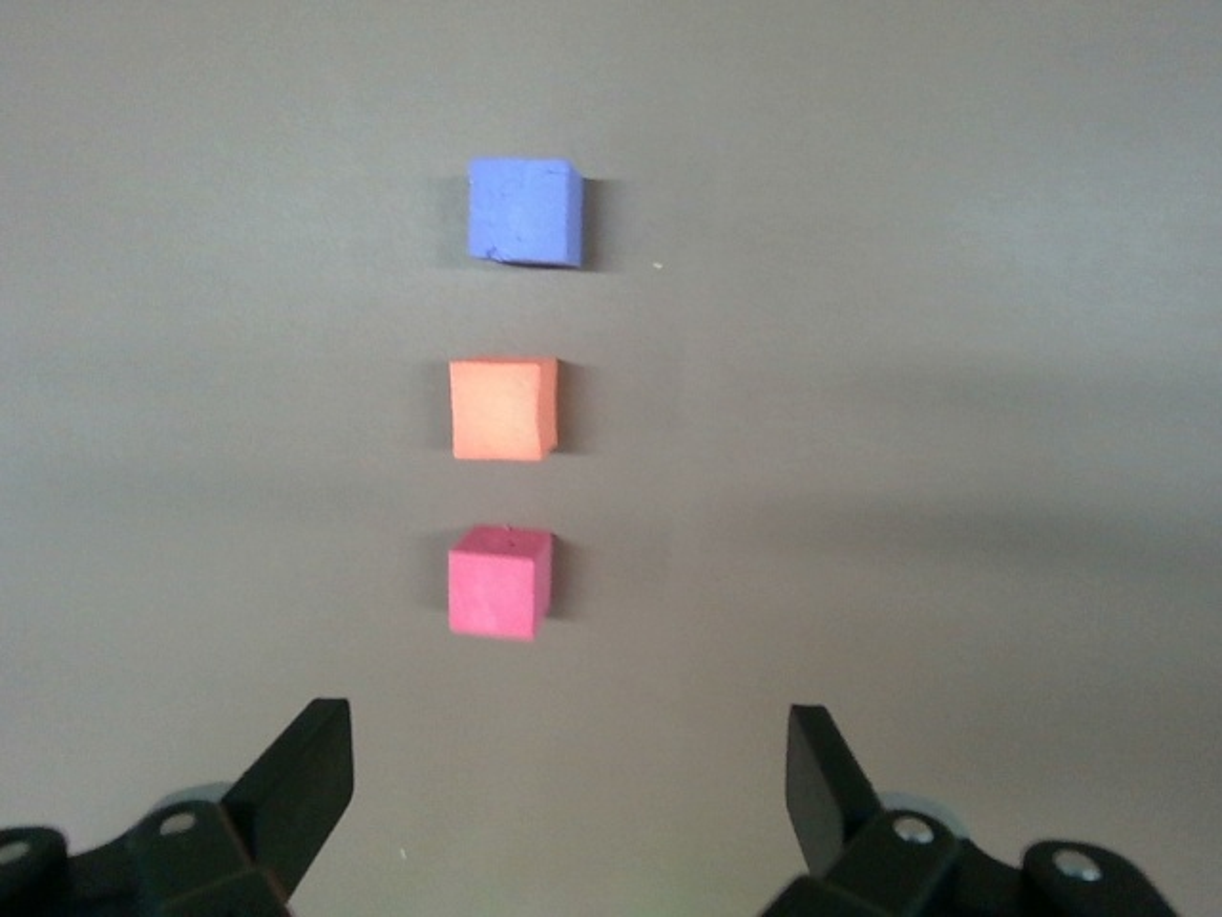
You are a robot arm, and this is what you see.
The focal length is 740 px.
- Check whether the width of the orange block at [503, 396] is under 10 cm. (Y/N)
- Y
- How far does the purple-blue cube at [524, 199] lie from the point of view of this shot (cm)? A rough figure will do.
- Roughly 45 cm.
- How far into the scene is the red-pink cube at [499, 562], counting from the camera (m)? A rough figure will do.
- The red-pink cube at [499, 562] sits about 0.50 m away.
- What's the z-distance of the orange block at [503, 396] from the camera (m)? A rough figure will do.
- Estimated at 0.47 m.
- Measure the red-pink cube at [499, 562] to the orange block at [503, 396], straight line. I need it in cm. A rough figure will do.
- Somewhere around 11 cm.
